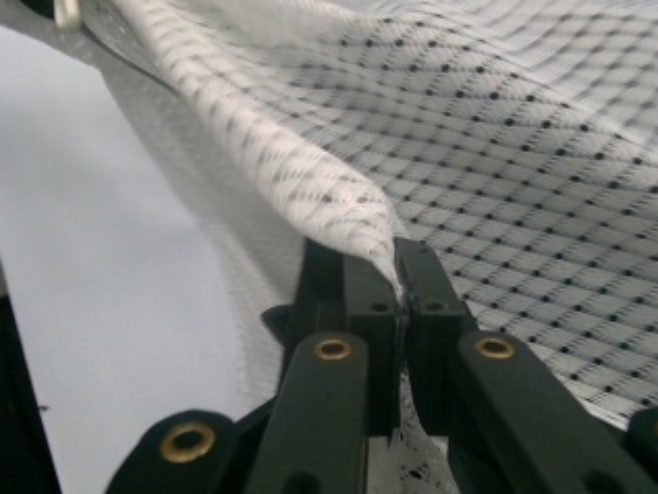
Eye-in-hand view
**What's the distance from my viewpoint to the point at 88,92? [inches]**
14.4 in

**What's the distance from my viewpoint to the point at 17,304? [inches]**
9.2 in

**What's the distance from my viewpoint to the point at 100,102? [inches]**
14.1 in

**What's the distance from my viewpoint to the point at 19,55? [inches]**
15.3 in

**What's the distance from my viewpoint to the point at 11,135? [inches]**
12.6 in

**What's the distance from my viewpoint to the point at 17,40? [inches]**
15.9 in

